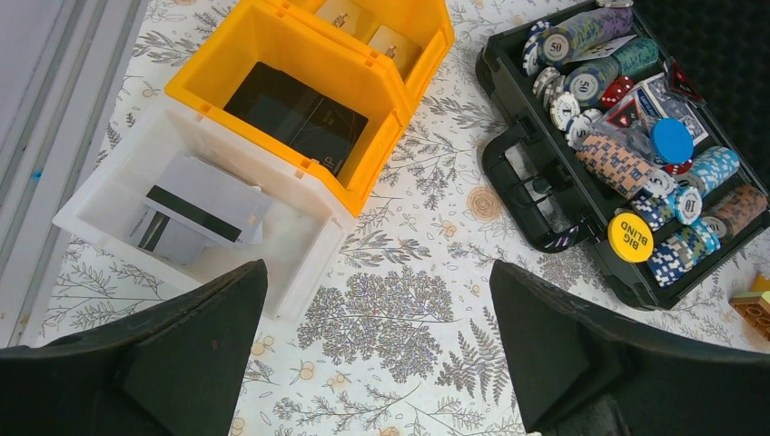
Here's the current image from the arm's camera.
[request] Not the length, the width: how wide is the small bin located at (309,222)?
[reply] 119 millimeters
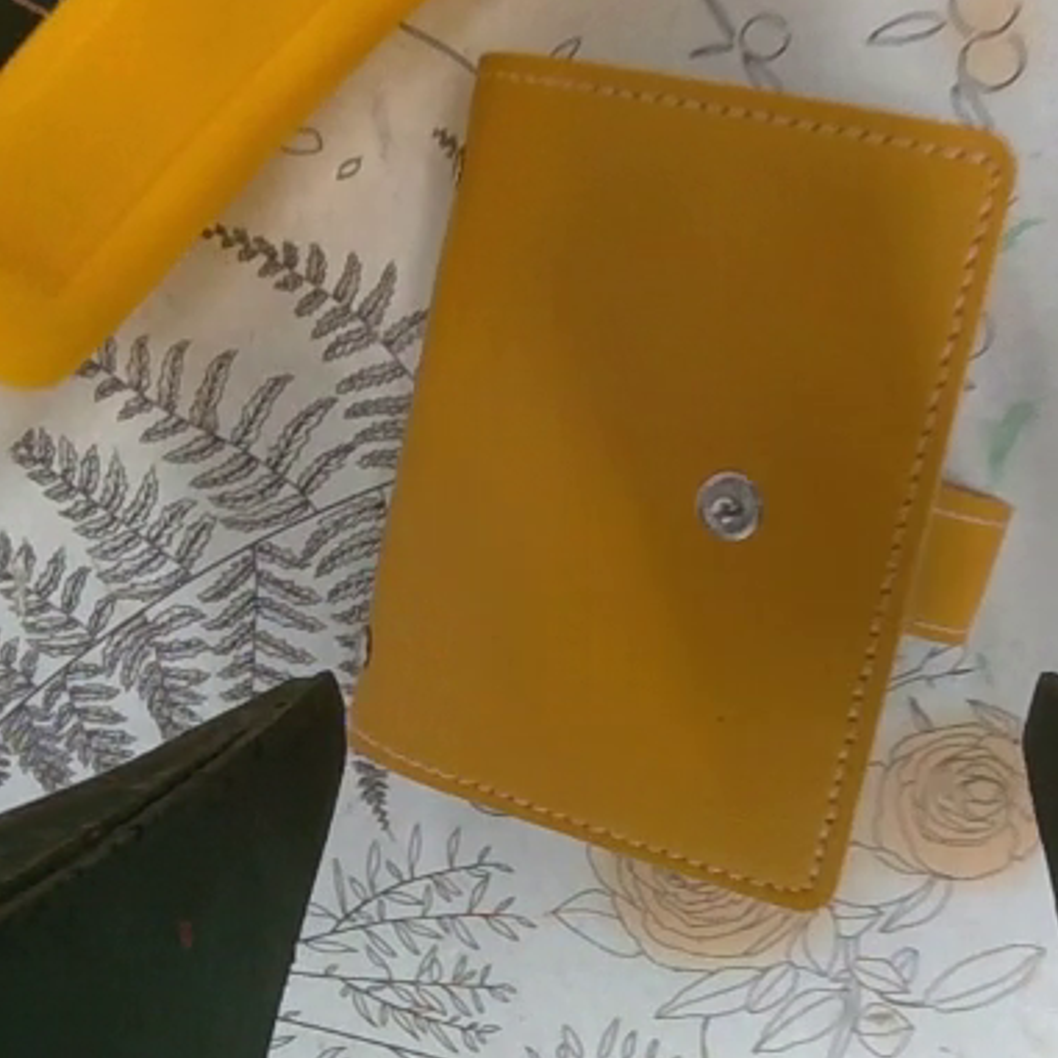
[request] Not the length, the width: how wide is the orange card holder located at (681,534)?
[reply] 87 millimeters
